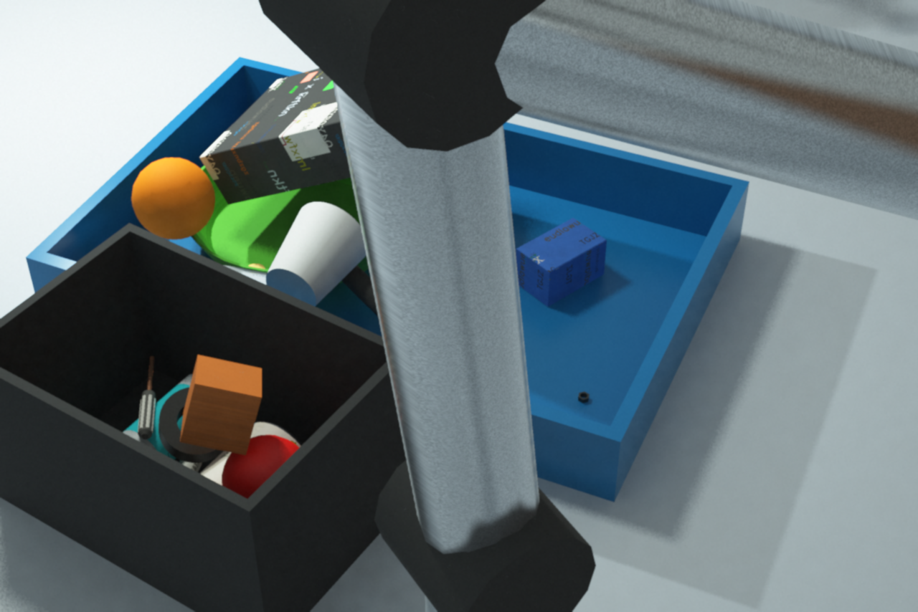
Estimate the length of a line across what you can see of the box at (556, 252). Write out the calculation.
Real size ~ 6.5 cm
Endpoints: (545, 233), (577, 289)
Apparent size = sqrt((577 - 545)**2 + (289 - 233)**2) = 64 px
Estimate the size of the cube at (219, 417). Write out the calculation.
Real size ~ 6.9 cm
Endpoints: (213, 448), (231, 362)
Apparent size = sqrt((231 - 213)**2 + (448 - 362)**2) = 88 px
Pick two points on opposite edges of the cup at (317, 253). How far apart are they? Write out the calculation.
Real size ~ 6.7 cm
Endpoints: (286, 237), (350, 271)
Apparent size = sqrt((350 - 286)**2 + (271 - 237)**2) = 72 px
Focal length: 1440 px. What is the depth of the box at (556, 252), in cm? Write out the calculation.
Depth = focal length * real size / apparent size = 1440 * 6.5 / 64 = 146.2 cm
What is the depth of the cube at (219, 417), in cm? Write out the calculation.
Depth = focal length * real size / apparent size = 1440 * 6.9 / 88 = 112.9 cm
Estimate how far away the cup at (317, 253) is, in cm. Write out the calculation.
Depth = focal length * real size / apparent size = 1440 * 6.7 / 72 = 134.0 cm
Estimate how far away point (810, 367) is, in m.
1.368
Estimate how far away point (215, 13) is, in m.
1.876
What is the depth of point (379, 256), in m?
0.740
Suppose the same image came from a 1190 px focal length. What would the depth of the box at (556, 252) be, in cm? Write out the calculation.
Depth = focal length * real size / apparent size = 1190 * 6.5 / 64 = 120.9 cm
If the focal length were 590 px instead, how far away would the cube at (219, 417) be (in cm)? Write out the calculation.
Depth = focal length * real size / apparent size = 590 * 6.9 / 88 = 46.3 cm
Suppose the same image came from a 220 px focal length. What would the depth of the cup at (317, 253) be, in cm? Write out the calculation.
Depth = focal length * real size / apparent size = 220 * 6.7 / 72 = 20.5 cm
